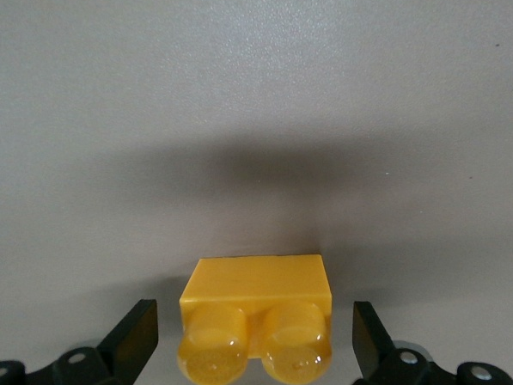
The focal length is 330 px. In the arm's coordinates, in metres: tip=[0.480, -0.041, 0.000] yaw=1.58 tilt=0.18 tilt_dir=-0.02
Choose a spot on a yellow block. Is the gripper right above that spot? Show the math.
Yellow block: pixel (262, 306)
Where the gripper would land: (256, 309)
Offset right in the image ≈ 0.005 m
Offset up in the image ≈ 0.021 m
Image right, in the arm's axes = (cos(yaw), sin(yaw)) = (cos(1.58), sin(1.58)) = (-0.009, 1.000)
Image up, in the arm's axes = (-sin(yaw), cos(yaw)) = (-1.000, -0.009)
Move = offset right · image right + offset up · image up = 0.005 · (-0.009, 1.000) + 0.021 · (-1.000, -0.009) = (-0.021, 0.005) m
Target = tip + move = (0.480, -0.041) + (-0.021, 0.005) = (0.459, -0.036) m
Length of the move = √((-0.021)² + 0.005²) = 0.022 m
Lined up (within 0.02 m)? 0.022 ≥ 0.02, so no
